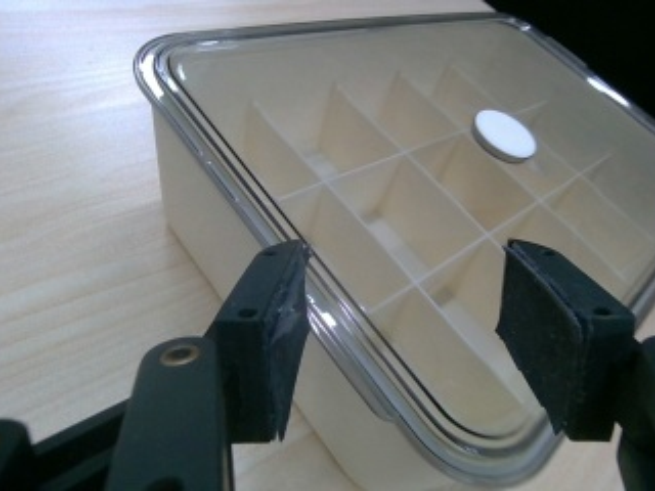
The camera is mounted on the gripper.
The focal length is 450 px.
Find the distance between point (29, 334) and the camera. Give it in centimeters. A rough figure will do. 18 cm
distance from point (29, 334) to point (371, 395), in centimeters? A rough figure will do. 14 cm
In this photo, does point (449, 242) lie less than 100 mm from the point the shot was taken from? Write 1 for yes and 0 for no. 0
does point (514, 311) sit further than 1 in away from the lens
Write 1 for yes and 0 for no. 1
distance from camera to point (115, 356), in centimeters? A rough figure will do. 19 cm
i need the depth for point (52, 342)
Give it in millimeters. 184 mm
